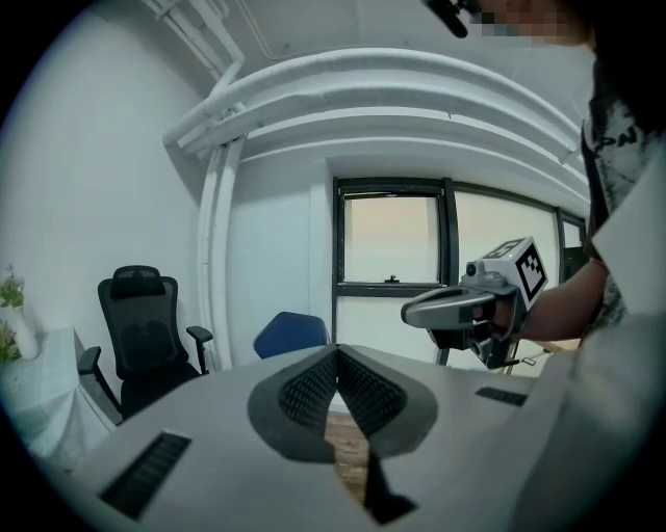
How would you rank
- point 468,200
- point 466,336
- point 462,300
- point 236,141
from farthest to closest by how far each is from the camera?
point 468,200, point 236,141, point 466,336, point 462,300

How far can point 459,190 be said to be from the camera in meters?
1.019

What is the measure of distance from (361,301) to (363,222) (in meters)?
0.631

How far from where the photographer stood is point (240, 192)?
1.086 metres

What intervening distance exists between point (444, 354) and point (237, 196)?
2.073m

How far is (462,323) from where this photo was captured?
0.138 meters

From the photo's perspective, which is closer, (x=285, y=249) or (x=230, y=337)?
(x=285, y=249)

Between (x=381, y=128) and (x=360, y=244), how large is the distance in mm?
879

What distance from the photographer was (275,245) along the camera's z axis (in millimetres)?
1017

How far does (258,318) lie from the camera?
3.458 feet

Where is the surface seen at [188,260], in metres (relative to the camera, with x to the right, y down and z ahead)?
(-1.233, -0.046, 1.067)

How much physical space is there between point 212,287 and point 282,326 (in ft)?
1.732

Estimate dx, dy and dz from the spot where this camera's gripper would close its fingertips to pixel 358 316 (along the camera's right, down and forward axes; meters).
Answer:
(0.196, 0.353, 1.100)

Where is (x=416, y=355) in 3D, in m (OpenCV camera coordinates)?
(0.703, 0.760, 1.120)

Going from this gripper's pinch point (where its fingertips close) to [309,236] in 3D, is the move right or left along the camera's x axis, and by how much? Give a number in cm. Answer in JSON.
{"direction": "left", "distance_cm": 15.2}

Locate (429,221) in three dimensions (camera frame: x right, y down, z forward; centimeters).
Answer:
(77.6, -35.5, 112.8)

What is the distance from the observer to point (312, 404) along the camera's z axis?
6.9cm

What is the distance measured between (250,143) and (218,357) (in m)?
1.637

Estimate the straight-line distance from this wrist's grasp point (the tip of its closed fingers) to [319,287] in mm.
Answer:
838

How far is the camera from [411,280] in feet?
3.815

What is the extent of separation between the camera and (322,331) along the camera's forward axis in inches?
28.76

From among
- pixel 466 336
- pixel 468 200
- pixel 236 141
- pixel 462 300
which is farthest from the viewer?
pixel 468 200

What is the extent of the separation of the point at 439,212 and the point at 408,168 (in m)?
0.417

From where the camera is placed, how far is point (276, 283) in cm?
101.7

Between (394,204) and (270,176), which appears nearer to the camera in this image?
(270,176)

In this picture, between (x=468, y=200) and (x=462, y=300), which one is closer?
(x=462, y=300)

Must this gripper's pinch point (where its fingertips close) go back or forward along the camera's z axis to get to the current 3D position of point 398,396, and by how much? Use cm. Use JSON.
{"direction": "back", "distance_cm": 6.0}
